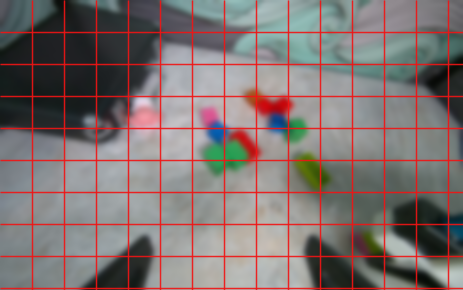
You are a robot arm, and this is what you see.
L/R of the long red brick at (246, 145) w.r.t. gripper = Right
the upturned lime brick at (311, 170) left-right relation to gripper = Right
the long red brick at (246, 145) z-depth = 311 millimetres
